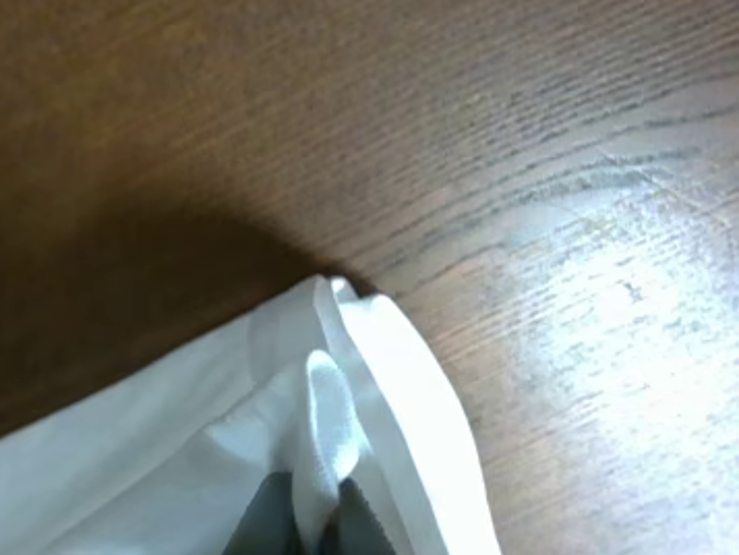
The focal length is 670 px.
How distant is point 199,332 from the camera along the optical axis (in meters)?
0.19

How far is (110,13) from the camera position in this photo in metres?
0.15

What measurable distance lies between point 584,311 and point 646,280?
22 millimetres

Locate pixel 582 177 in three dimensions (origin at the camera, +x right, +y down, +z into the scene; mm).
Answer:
(61, -29, 201)

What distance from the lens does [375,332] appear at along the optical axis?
0.20 m

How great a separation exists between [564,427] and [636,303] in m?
0.05

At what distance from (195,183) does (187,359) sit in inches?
2.08

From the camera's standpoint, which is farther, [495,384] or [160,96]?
[495,384]

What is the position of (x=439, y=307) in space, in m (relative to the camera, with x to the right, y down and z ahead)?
(0.021, 0.009, 0.208)

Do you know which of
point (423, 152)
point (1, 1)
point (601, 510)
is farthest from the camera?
point (601, 510)

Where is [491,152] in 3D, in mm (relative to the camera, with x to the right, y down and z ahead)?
(34, -35, 190)

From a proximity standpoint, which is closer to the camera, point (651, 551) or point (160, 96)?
point (160, 96)

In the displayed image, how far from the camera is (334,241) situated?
0.19 m

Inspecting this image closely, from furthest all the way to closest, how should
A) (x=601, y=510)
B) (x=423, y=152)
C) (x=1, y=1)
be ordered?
1. (x=601, y=510)
2. (x=423, y=152)
3. (x=1, y=1)

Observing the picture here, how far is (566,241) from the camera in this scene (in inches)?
8.21

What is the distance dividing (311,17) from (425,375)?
111 mm

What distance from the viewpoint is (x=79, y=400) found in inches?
7.55

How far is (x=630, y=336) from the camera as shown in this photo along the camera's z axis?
0.23 m

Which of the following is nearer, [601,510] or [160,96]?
[160,96]

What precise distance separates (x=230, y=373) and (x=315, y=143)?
7.0 cm

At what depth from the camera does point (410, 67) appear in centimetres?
17.5

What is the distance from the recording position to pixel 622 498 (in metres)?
0.26

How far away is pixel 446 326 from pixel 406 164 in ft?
0.18
